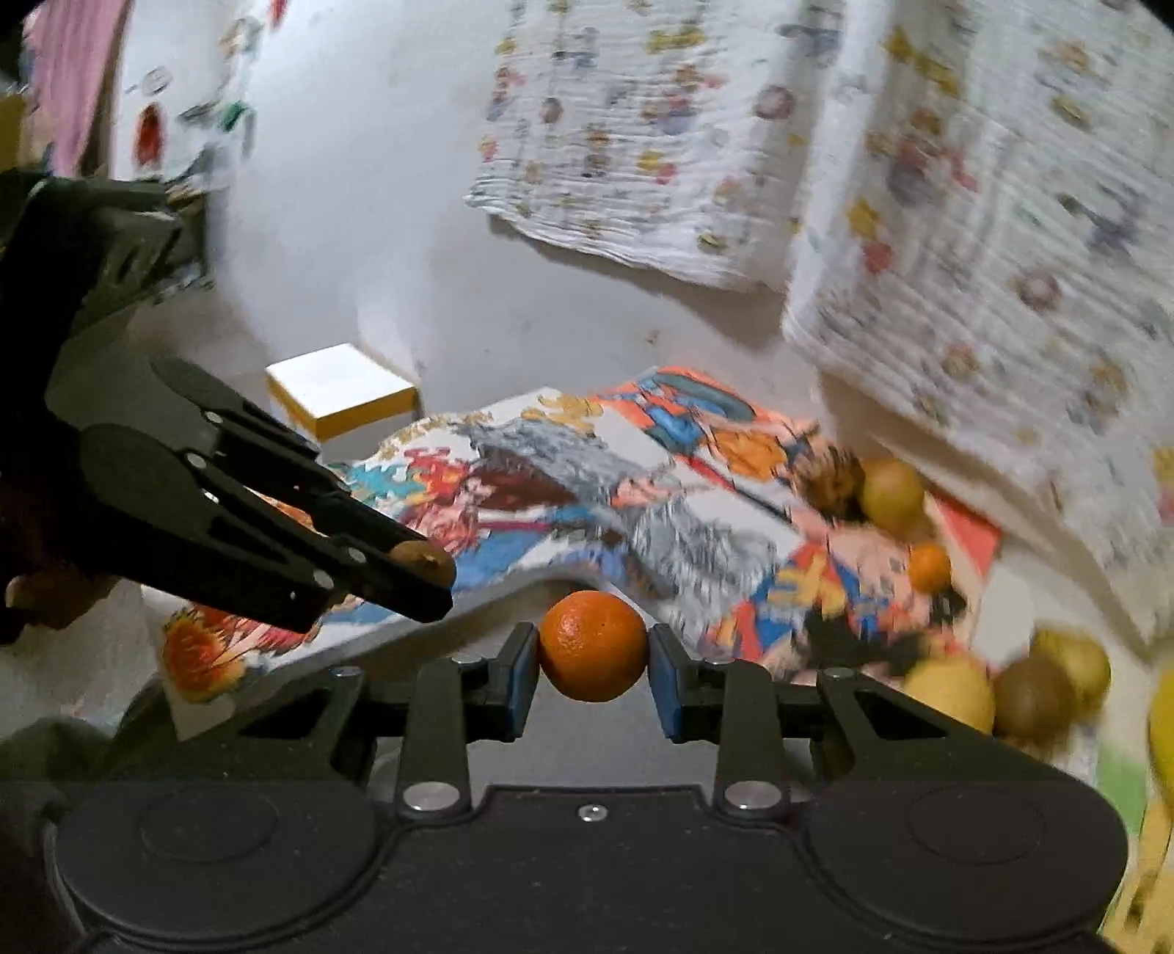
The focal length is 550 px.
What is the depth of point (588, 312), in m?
0.648
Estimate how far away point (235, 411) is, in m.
0.180
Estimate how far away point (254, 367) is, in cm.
200.6
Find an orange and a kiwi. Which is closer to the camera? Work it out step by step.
Orange: at (593, 641), depth ≈ 13.9 cm
Kiwi: at (422, 558), depth ≈ 20.3 cm
Comparison: 13.9 < 20.3
Closer: orange
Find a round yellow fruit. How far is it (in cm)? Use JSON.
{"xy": [955, 687], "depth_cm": 20.4}
